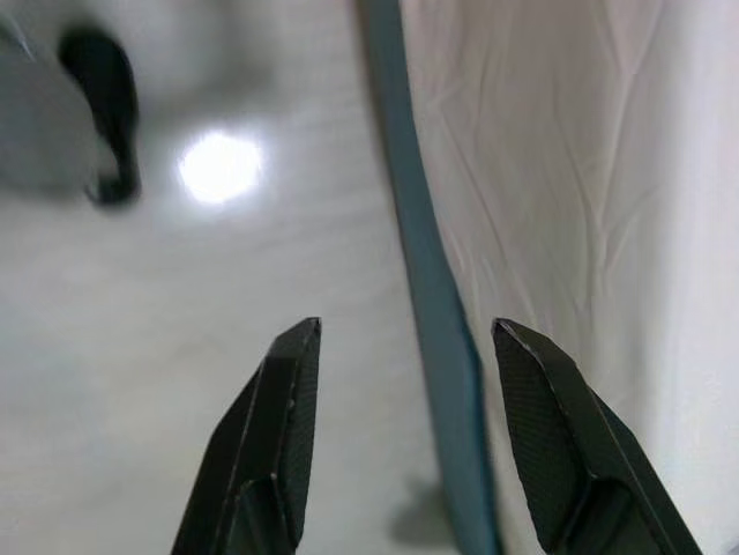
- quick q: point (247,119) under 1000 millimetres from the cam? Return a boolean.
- true
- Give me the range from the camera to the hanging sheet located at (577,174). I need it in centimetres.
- The depth is 27.8 centimetres.
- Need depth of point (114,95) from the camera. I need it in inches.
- Its depth is about 20.3 inches.
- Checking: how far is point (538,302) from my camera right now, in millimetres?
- Its depth is about 350 millimetres.
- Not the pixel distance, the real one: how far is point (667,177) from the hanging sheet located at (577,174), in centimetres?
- Best guess: 4.6 centimetres.
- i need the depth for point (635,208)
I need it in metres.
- Looks like 0.264 metres.
